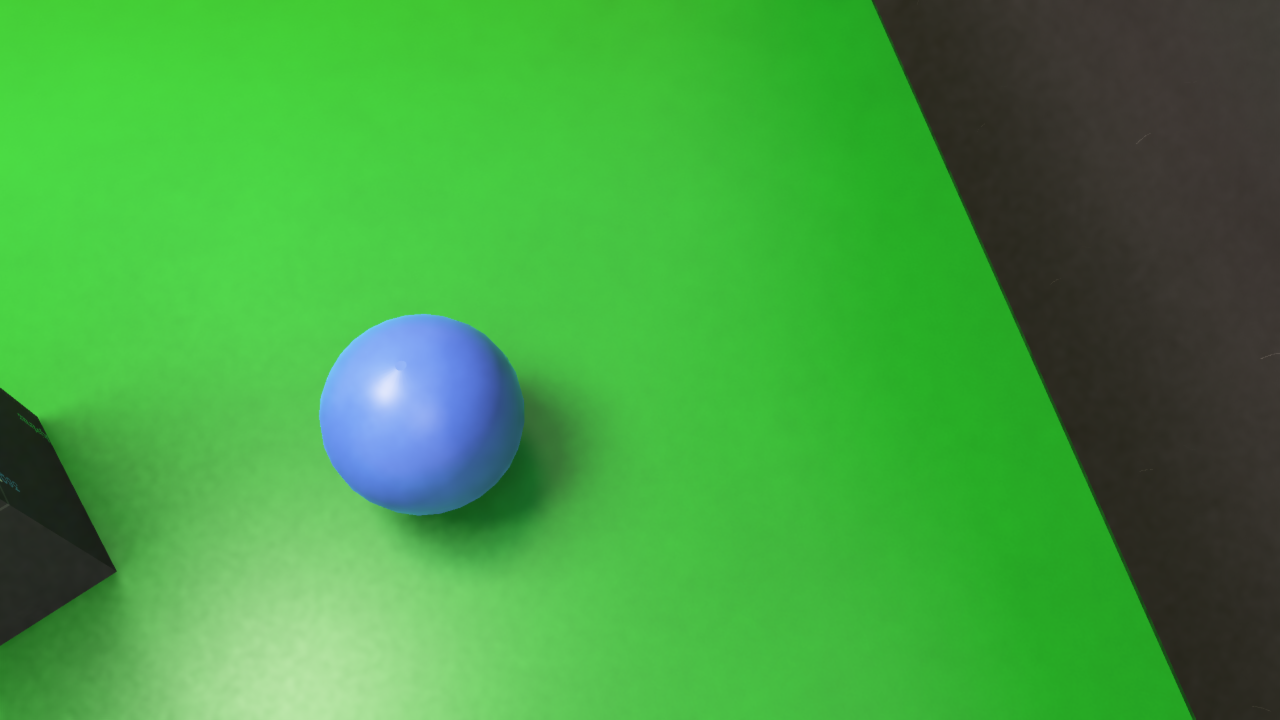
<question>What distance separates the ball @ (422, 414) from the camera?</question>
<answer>The depth is 252 mm.</answer>
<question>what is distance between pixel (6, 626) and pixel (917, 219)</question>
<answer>Close to 309 mm.</answer>
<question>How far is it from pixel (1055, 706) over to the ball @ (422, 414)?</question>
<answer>Just about 186 mm.</answer>
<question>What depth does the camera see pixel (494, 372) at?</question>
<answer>Looks like 266 mm.</answer>
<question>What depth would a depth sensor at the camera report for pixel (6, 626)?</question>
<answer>The camera is 273 mm from pixel (6, 626).</answer>
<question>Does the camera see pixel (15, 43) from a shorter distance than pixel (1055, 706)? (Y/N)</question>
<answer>N</answer>
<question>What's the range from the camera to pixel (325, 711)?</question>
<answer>Roughly 268 mm from the viewpoint.</answer>
